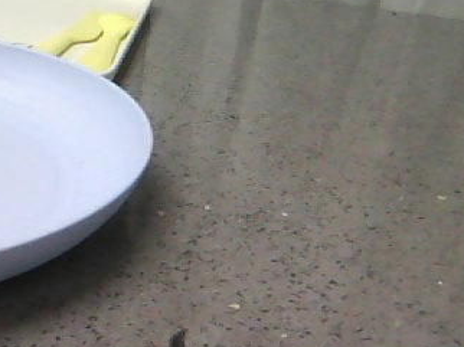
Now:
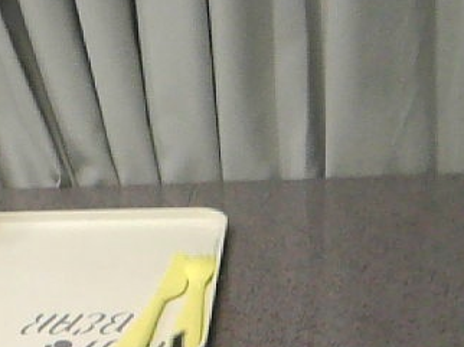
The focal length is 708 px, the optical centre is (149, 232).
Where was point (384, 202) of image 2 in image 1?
[321, 17]
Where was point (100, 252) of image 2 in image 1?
out of view
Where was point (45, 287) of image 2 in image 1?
out of view
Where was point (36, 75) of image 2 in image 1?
out of view
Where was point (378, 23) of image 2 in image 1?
out of view
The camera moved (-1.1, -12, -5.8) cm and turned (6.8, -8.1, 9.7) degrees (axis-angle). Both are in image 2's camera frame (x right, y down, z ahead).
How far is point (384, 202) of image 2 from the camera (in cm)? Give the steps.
In image 1: (321, 17)
Lens distortion: small
Corrected for the turn = (321, 17) rotated by (-6.8, 8.1, -9.7) degrees = (391, 64)
Parallax in y = 64 - 202 = -138 px
Pixels from centre = 64 - 232 = -168 px
Depth = (focal length * move down - pixels from centre * move ahead) / parallax = (708 * (-12) - (-168) * (-5.8)) / (-138) = (-8496 - 974.4) / (-138) = -9470.4 / (-138) = 68.6 cm
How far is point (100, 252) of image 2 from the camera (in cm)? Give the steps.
In image 1: out of view, so can't triangulate
Depth: about 64.8 cm
